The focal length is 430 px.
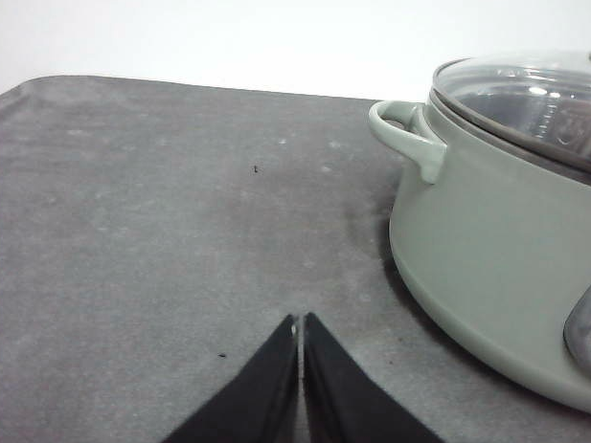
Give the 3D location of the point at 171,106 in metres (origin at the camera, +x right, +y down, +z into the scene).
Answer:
(-0.173, -0.161, 0.617)

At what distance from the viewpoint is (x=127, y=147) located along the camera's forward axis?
19.28 inches

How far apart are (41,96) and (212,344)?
0.518 metres

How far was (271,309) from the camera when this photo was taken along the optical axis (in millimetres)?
295

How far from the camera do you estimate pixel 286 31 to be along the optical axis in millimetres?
666

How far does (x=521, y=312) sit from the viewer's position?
0.703ft

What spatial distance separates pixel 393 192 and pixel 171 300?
256 millimetres

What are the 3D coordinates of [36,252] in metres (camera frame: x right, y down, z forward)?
(-0.190, 0.023, 0.326)

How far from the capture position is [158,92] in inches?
26.09

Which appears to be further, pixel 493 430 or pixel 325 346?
pixel 493 430

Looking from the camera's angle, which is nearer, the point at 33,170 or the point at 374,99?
the point at 33,170

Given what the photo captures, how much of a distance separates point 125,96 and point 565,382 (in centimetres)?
62.6

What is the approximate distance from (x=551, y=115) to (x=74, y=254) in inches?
15.16

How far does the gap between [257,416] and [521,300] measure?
0.189 m

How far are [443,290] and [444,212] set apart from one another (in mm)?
46

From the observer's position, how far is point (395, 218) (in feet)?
1.053

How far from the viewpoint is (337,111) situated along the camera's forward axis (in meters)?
0.659

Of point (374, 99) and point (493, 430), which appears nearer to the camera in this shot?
point (493, 430)

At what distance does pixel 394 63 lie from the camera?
2.290 feet

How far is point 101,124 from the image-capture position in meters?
0.538

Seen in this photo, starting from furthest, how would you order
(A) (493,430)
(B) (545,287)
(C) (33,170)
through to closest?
(C) (33,170) > (A) (493,430) > (B) (545,287)

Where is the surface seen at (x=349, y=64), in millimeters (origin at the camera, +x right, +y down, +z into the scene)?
(86, -252, 696)

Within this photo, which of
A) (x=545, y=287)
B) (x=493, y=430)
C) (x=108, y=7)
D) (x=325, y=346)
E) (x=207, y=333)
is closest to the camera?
(x=325, y=346)
